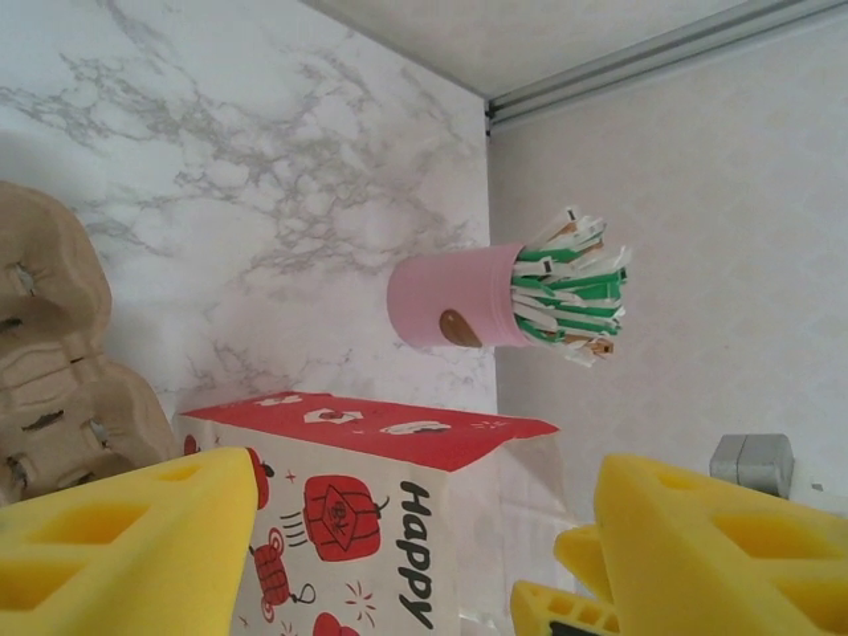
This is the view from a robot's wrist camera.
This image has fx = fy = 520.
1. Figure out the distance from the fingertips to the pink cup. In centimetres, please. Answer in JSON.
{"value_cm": 42.7}
